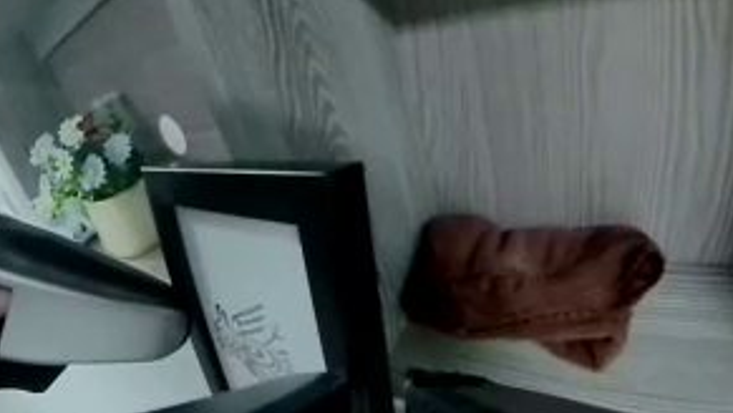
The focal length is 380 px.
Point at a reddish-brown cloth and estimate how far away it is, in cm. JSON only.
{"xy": [562, 288], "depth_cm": 19.0}
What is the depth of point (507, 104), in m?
0.21
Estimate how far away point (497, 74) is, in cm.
20.2
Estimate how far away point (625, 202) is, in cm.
20.2
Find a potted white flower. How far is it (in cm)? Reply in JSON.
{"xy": [86, 162], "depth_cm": 34.1}
